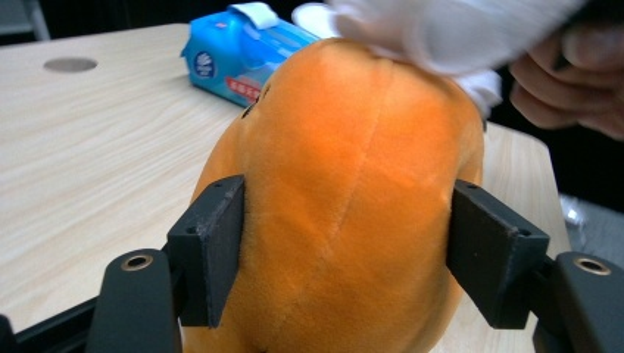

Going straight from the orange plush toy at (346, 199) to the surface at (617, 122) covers 19.3 cm.
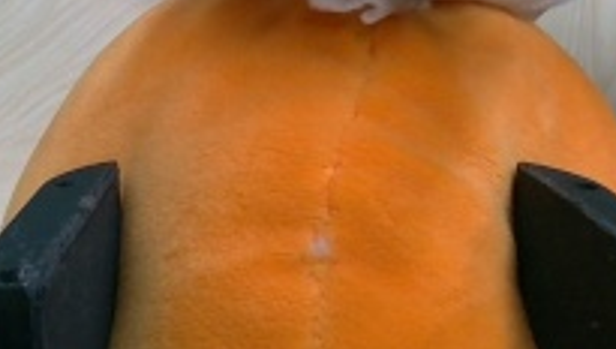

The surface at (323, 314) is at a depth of 7.8 cm.
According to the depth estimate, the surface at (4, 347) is 6.5 cm from the camera.
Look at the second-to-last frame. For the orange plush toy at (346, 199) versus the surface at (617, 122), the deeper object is the surface at (617, 122).
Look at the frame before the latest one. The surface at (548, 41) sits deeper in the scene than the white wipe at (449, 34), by 4.9 cm.
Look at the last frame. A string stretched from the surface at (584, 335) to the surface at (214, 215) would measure 4.7 cm.
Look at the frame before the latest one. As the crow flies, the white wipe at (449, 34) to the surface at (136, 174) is 22.1 cm.
